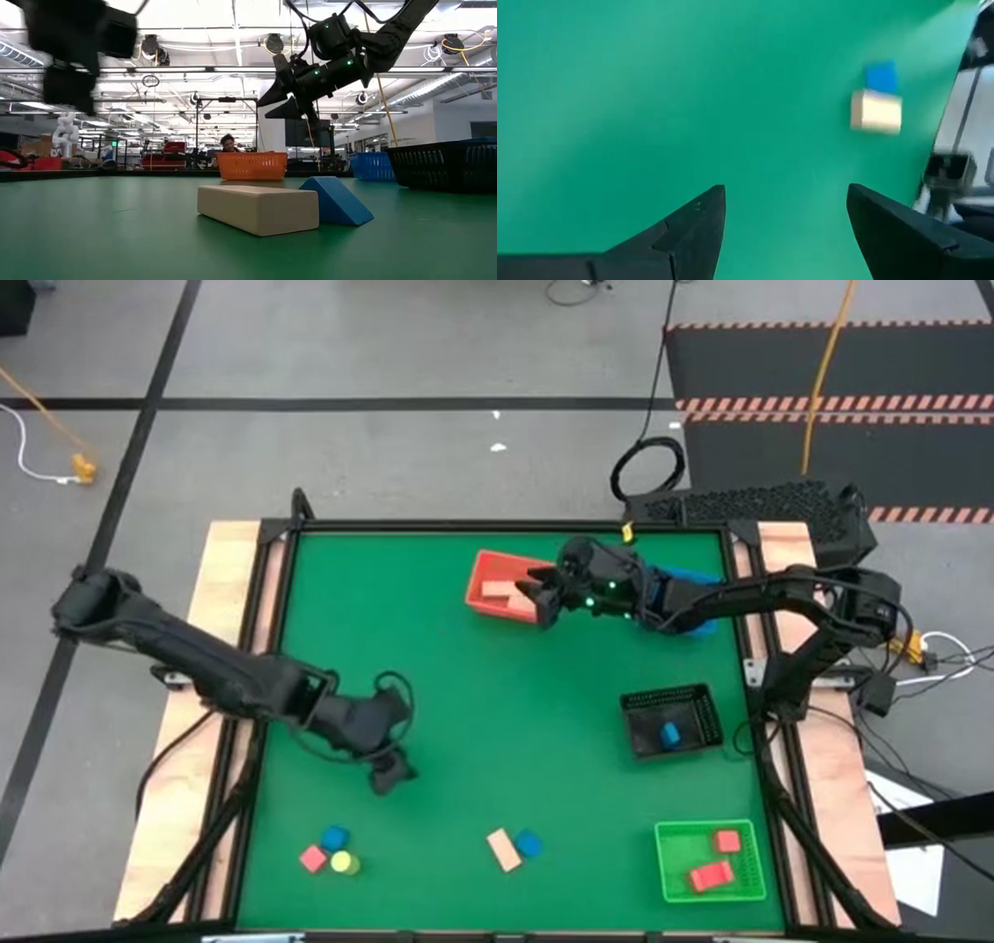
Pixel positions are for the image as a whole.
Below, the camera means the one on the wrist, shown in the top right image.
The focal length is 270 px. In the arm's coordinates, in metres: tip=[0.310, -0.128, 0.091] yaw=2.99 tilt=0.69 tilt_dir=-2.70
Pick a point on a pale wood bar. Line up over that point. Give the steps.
Pale wood bar: pixel (876, 112)
Going straight down, the gripper lands at: (699, 179)
Error right in the picture ≈ 0.172 m
Error up in the picture ≈ 0.059 m
Picture right, in the arm's axes = (cos(yaw), sin(yaw)) = (cos(2.99), sin(2.99)) = (-0.989, 0.151)
Picture up, in the arm's axes = (-sin(yaw), cos(yaw)) = (-0.151, -0.989)
Move = error right · picture right + error up · picture up = 0.172 · (-0.989, 0.151) + 0.059 · (-0.151, -0.989) = (-0.179, -0.032) m
New position = tip + move = (0.310, -0.128) + (-0.179, -0.032) = (0.131, -0.160) m
Length of the move = √((-0.179)² + (-0.032)²) = 0.182 m
Lined up to begin with (within 0.02 m)? 0.182 ≥ 0.02, so no
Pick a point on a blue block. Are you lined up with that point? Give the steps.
Blue block: pixel (880, 76)
Going straight down, the gripper lands at: (699, 179)
Error right in the picture ≈ 0.188 m
Error up in the picture ≈ 0.100 m
Picture right, in the arm's axes = (cos(yaw), sin(yaw)) = (cos(2.99), sin(2.99)) = (-0.989, 0.151)
Picture up, in the arm's axes = (-sin(yaw), cos(yaw)) = (-0.151, -0.989)
Move = error right · picture right + error up · picture up = 0.188 · (-0.989, 0.151) + 0.100 · (-0.151, -0.989) = (-0.201, -0.071) m
New position = tip + move = (0.310, -0.128) + (-0.201, -0.071) = (0.109, -0.199) m
Length of the move = √((-0.201)² + (-0.071)²) = 0.213 m
Lined up (within 0.02 m)? 0.213 ≥ 0.02, so no
